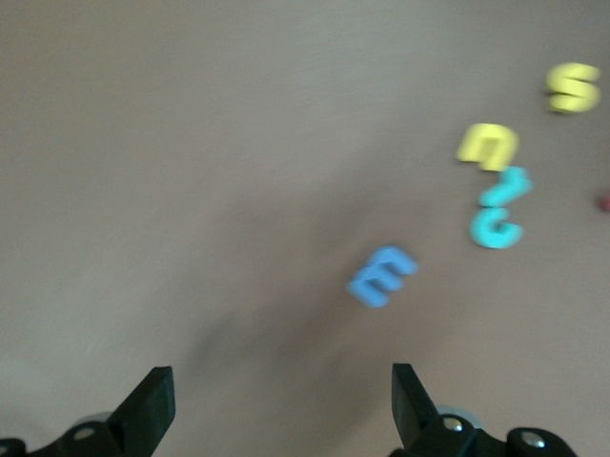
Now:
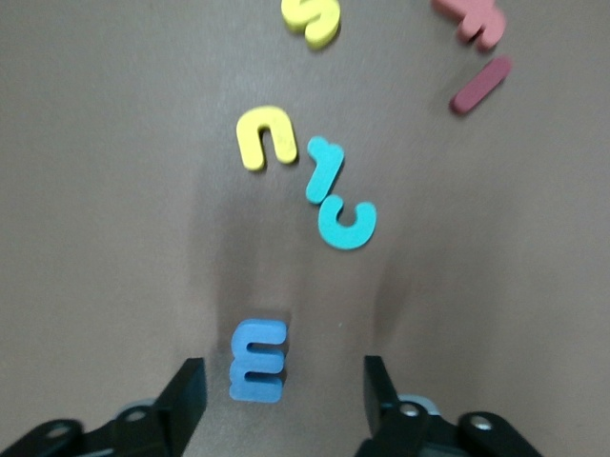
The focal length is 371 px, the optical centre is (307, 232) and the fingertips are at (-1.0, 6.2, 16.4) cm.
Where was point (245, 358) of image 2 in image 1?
[375, 269]
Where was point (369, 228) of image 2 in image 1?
[506, 241]
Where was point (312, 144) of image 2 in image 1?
[511, 169]
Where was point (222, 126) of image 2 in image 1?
[463, 119]
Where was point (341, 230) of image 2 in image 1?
[484, 230]
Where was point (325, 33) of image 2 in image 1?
[572, 108]
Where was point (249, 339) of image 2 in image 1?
[387, 259]
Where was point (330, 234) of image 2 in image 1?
[474, 228]
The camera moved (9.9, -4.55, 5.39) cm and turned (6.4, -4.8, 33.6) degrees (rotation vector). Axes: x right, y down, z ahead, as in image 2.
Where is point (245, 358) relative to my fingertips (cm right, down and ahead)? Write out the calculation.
Same point in image 1: (375, 269)
Lens distortion: small
Corrected for the turn = (375, 269) rotated by (-6.4, 4.8, -33.6) degrees = (428, 256)
Disparity in x = 428 - 245 = 183 px
Pixels from centre = 428 - 307 = 121 px
Depth = (focal length · move right - pixels from centre · move ahead) / disparity = (371 · 9.9 - 121 · 5.39) / 183 = (3672.9 - 652.19) / 183 = 3020.71 / 183 = 16.5 cm
Right of the camera = (x - centre x) · depth / focal length = (245 - 307) · 16.5 / 371 = -2.8 cm
Down from the camera = (y - centre y) · depth / focal length = (358 - 232) · 16.5 / 371 = 5.6 cm
Offset = (right, down, depth) - fingertips = (-2.8, 5.6, 16.5) - (-1.0, 6.2, 16.4) = (-1.8, -0.6, 0.1) cm
If I closed now, would that point be between the fingertips? yes
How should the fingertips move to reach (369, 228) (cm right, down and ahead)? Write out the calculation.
Same point in image 1: (506, 241)
Lens distortion: small
Corrected for the turn = (506, 241) rotated by (-6.4, 4.8, -33.6) degrees = (526, 156)
Disparity in x = 526 - 369 = 157 px
Pixels from centre = 526 - 307 = 219 px
Depth = (focal length · move right - pixels from centre · move ahead) / disparity = (371 · 9.9 - 219 · 5.39) / 157 = (3672.9 - 1180.41) / 157 = 2492.49 / 157 = 15.9 cm
Right of the camera = (x - centre x) · depth / focal length = (369 - 307) · 15.9 / 371 = 2.7 cm
Down from the camera = (y - centre y) · depth / focal length = (228 - 232) · 15.9 / 371 = -0.2 cm
Offset = (right, down, depth) - fingertips = (2.7, -0.2, 15.9) - (-1.0, 6.2, 16.4) = (3.7, -6.4, -0.5) cm
If I closed now, would that point be between the fingertips? no
